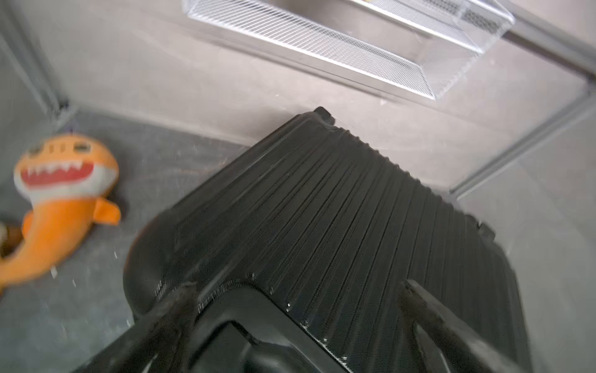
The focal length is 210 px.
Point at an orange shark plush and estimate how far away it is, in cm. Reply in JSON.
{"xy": [61, 200], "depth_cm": 30.2}
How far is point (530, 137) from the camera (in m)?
0.57
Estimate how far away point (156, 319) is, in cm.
7.4
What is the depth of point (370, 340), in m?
0.19
